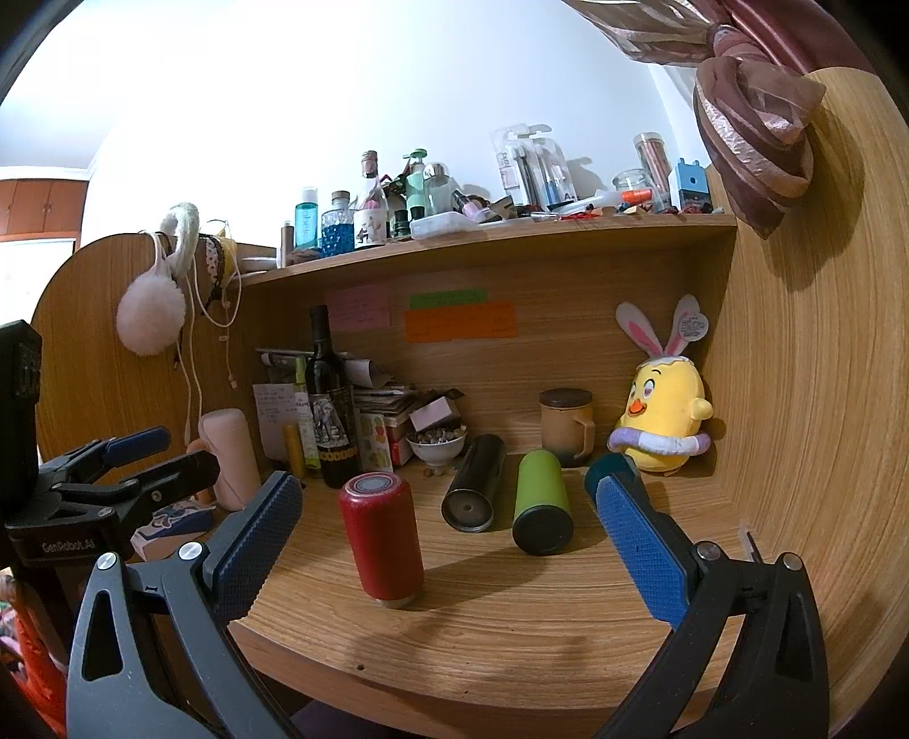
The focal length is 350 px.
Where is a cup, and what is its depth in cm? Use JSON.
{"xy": [382, 538], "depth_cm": 25.7}
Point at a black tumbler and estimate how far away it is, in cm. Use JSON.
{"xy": [475, 489], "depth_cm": 39.9}
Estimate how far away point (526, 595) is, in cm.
28.3
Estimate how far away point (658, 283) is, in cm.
52.5
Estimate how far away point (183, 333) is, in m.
0.434
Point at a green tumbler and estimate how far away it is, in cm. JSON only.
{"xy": [541, 503], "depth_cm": 33.5}
